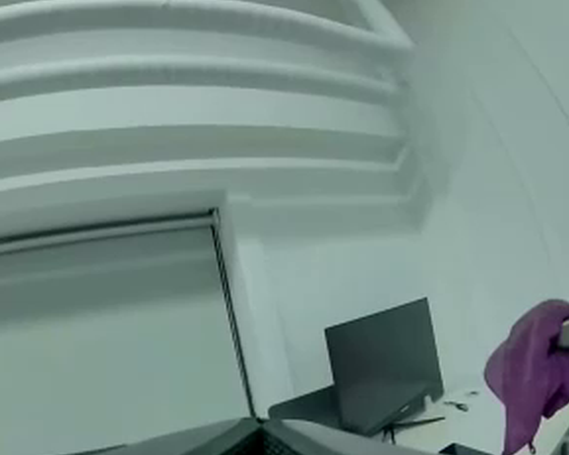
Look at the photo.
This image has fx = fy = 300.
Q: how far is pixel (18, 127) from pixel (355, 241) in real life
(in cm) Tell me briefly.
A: The actual distance between pixel (355, 241) and pixel (18, 127) is close to 140.6 centimeters.
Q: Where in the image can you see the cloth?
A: (530, 373)
